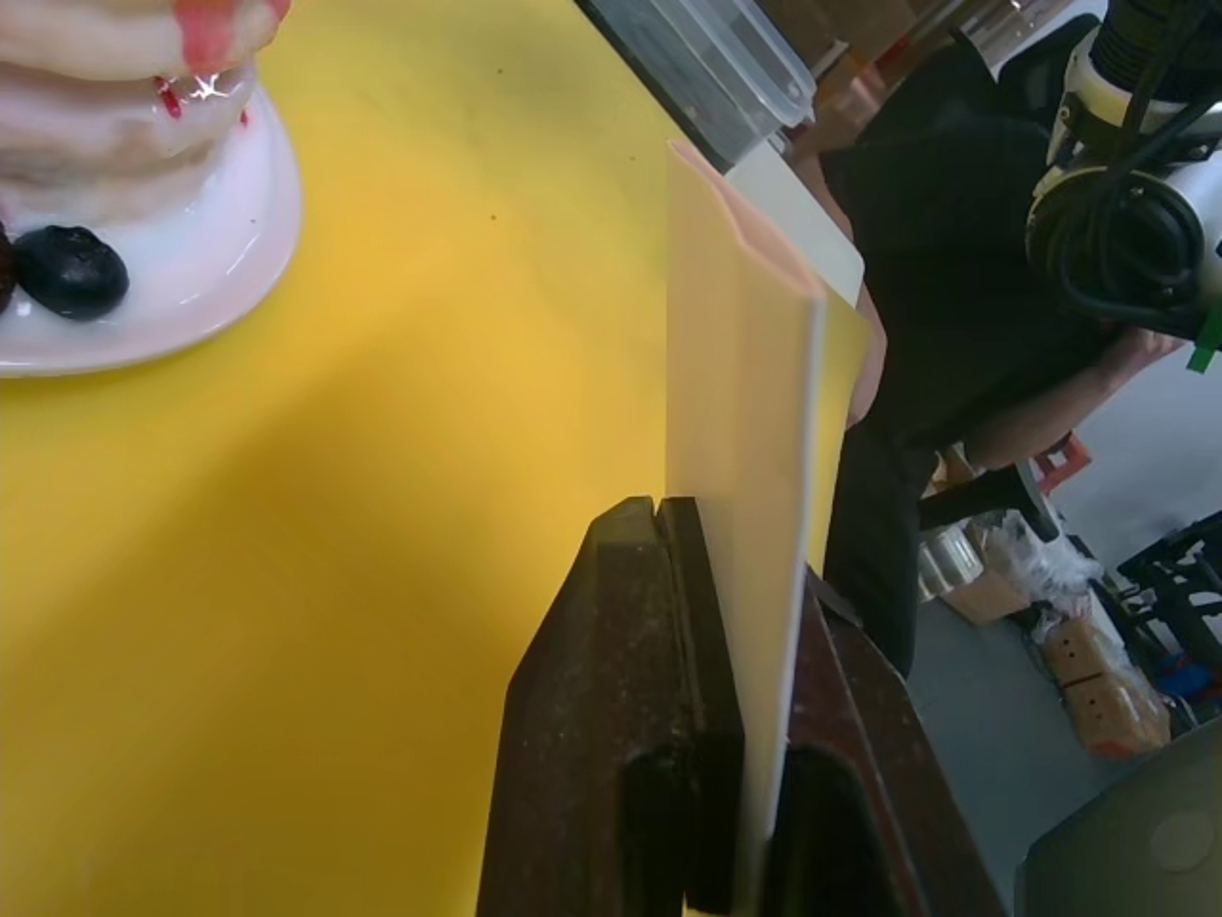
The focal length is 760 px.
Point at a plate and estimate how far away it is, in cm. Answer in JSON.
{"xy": [210, 258], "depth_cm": 13.0}
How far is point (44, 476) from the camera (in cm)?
11.3
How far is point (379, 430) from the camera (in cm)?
16.0
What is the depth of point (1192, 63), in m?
0.272
